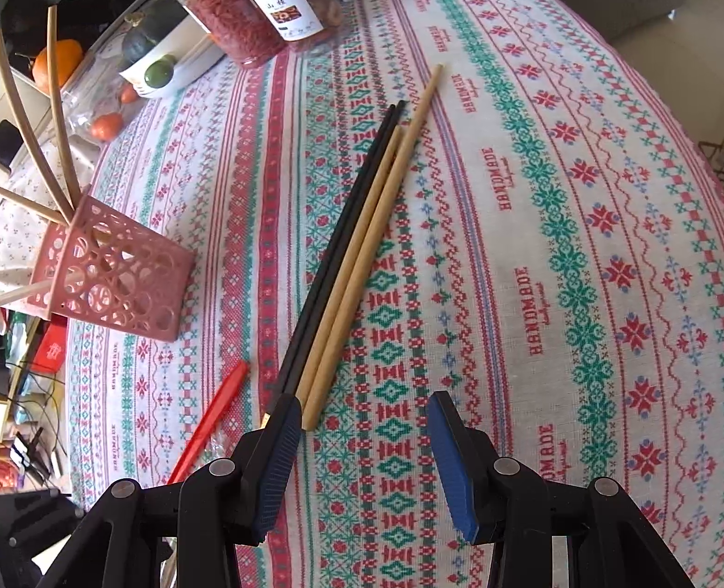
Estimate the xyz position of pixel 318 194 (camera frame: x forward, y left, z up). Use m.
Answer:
(0.197, 0.026, 0.059)

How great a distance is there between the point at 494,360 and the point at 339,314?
0.075m

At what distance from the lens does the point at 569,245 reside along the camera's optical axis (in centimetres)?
13.7

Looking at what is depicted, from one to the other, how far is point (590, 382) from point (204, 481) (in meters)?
0.145

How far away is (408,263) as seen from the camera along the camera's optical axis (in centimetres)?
16.5

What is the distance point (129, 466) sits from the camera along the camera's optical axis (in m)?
0.203

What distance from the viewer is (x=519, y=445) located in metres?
0.122

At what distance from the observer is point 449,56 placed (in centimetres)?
19.3

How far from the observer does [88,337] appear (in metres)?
0.266

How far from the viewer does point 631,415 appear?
0.343 feet

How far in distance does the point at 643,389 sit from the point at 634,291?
4.4 cm

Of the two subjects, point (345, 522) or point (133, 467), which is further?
point (133, 467)

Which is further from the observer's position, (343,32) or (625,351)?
(343,32)

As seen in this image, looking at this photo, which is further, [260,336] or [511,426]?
[260,336]

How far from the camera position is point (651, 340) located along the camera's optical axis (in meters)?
0.110

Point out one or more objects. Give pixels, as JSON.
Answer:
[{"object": "green squash", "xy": [145, 28]}, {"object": "orange", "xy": [68, 62]}]

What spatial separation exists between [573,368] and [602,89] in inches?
6.94

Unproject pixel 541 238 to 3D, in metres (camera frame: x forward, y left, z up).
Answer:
(0.142, -0.084, 0.027)
